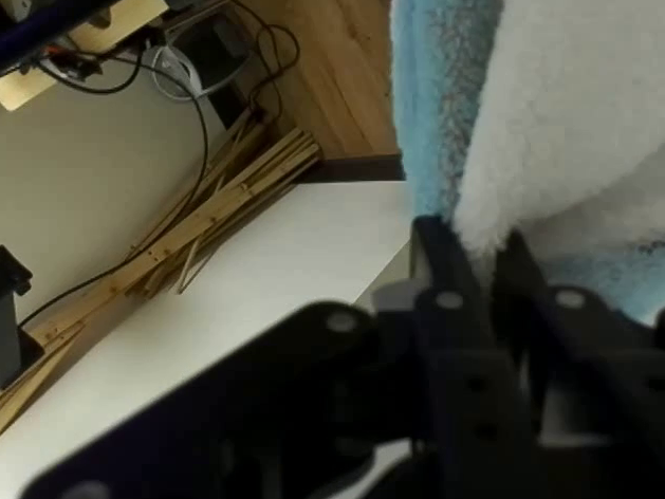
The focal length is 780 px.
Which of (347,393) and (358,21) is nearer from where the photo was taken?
(347,393)

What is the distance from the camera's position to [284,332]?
120 millimetres

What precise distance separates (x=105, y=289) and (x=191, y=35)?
71.7 centimetres

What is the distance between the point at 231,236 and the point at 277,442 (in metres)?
2.018

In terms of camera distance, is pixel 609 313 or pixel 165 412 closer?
pixel 165 412

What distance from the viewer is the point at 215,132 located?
2.177m

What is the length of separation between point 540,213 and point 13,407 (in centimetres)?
185.4

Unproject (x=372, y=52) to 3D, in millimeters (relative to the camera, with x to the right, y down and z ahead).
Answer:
(99, -485, 1878)

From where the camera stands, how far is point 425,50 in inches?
6.01

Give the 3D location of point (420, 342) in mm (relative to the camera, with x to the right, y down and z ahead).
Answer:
(13, 14, 119)

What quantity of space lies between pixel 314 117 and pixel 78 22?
1510 mm

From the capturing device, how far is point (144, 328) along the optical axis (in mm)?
1884

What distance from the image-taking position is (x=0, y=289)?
56.6 cm

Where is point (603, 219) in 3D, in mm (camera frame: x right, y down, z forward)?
(57, -6, 163)

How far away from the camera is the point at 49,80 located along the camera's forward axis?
1115 mm

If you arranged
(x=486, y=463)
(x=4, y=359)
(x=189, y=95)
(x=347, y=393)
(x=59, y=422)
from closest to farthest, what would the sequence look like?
(x=486, y=463)
(x=347, y=393)
(x=4, y=359)
(x=59, y=422)
(x=189, y=95)

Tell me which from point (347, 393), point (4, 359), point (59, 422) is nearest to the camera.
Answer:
point (347, 393)

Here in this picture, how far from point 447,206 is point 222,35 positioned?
6.825 ft

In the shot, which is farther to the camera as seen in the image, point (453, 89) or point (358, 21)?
point (358, 21)

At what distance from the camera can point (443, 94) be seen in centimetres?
15.3

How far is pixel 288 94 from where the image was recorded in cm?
220.1

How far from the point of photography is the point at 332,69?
6.615 ft

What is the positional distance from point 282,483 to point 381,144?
198.1 cm
